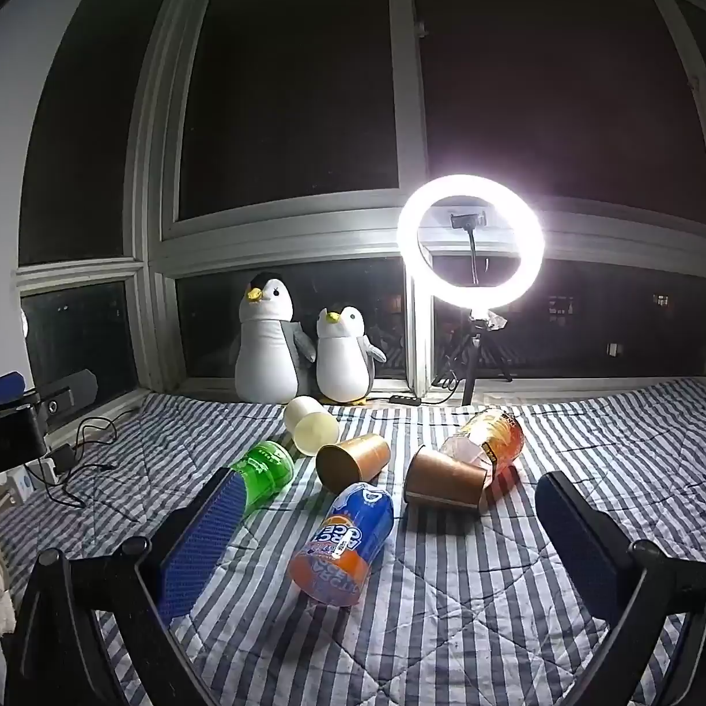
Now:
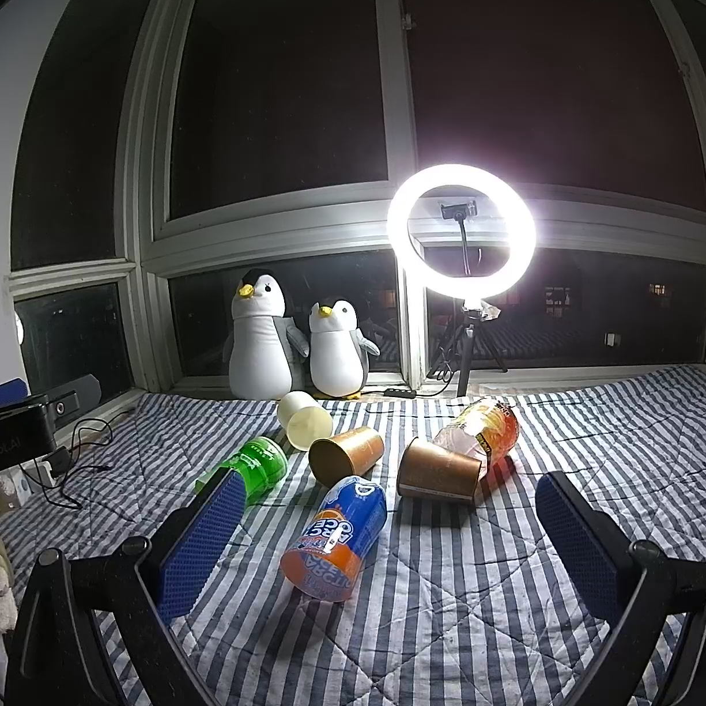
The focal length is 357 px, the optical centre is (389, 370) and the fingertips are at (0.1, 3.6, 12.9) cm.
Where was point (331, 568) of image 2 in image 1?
[338, 573]
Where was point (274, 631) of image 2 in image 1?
[280, 635]
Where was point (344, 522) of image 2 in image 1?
[353, 528]
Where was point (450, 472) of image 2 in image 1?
[457, 481]
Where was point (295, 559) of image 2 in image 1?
[302, 564]
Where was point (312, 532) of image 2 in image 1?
[321, 537]
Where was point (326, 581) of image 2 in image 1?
[333, 586]
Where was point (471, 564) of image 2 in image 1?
[475, 571]
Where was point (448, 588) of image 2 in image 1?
[453, 594]
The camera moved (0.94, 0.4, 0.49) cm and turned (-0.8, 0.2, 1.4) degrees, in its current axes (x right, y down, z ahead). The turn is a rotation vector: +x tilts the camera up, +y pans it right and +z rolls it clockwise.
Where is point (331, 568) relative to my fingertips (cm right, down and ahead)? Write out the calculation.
Same point in image 1: (338, 573)
Lens distortion: too large to triangulate
Depth by eye ≈ 24.7 cm
Right of the camera ≈ -4.6 cm
Down from the camera ≈ 15.6 cm
From the fingertips = (right, down, depth) - fingertips = (-4.6, 15.6, 24.7) - (0.1, 3.6, 12.9) = (-4.7, 12.0, 11.8) cm
Between the fingers? no
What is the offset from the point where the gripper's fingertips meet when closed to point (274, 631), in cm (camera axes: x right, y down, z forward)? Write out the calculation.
Same point in image 1: (280, 635)
Lens distortion: too large to triangulate
Depth by eye ≈ 22.8 cm
Right of the camera ≈ -9.7 cm
Down from the camera ≈ 21.9 cm
From the fingertips = (right, down, depth) - fingertips = (-9.7, 21.9, 22.8) - (0.1, 3.6, 12.9) = (-9.8, 18.3, 9.9) cm
Between the fingers? no
